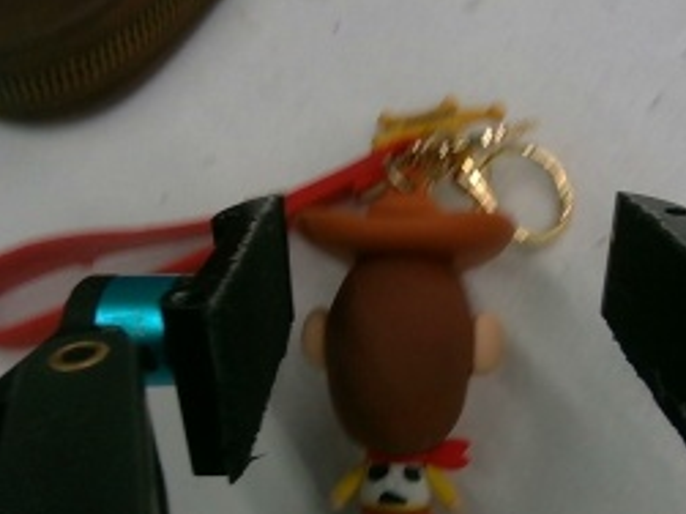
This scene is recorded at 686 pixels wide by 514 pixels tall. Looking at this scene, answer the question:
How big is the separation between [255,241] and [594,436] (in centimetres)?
7.3

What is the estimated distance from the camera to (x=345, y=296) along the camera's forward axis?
0.10 meters

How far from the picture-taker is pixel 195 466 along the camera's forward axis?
0.248 feet

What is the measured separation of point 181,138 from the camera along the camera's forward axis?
155 mm

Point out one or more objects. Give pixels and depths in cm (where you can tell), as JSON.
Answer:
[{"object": "gold ring", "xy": [537, 195]}, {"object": "small cowboy figure keychain", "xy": [403, 381], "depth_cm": 9.1}, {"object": "red strap", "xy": [12, 266], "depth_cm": 14.5}]

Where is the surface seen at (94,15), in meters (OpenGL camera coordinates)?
(-0.058, 0.057, -0.148)

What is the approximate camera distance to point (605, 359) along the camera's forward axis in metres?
0.11

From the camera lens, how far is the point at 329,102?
151mm

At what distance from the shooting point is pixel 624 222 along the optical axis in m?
0.09

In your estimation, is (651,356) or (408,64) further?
(408,64)

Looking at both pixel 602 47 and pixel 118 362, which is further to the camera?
pixel 602 47

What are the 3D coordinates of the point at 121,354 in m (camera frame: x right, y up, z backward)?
(-0.025, -0.011, -0.071)

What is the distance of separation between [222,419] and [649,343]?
6.2cm

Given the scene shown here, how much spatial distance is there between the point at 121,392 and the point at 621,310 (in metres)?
0.08

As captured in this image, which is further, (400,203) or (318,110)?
(318,110)

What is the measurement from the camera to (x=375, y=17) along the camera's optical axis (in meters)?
0.16

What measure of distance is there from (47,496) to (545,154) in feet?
0.38

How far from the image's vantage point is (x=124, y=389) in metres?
0.07
